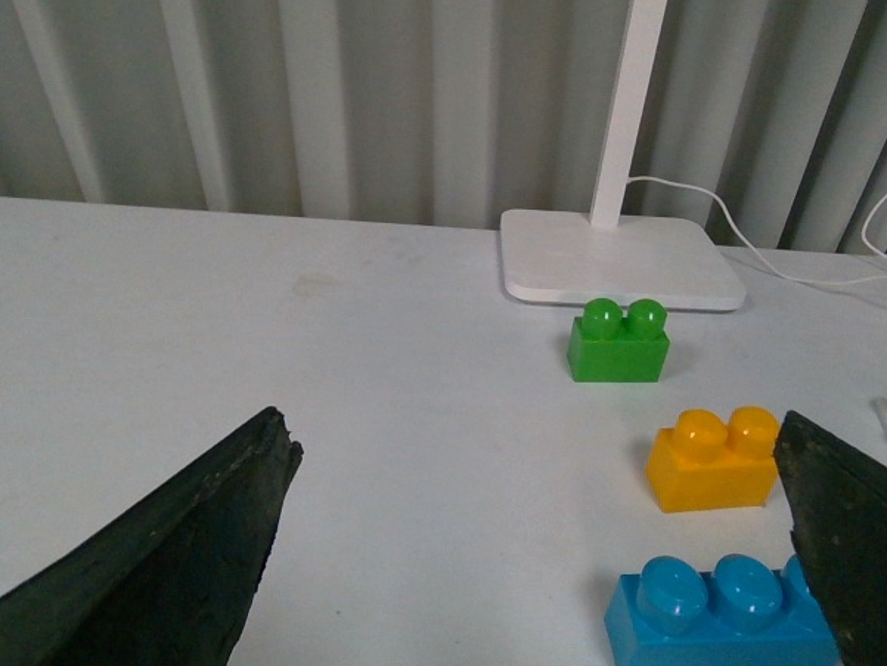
Should you shift left or right to be lined up with the yellow block? Tell me briefly.
=> The yellow block? right.
What advance is still needed to bring the fingertips level with the yellow block? Tell me briefly.
=> About 6.3 in along the axis.
What vertical offset, in the gripper frame, lies between the yellow block and the gripper's approach axis? Tell me briefly.
=> About 6.3 in down.
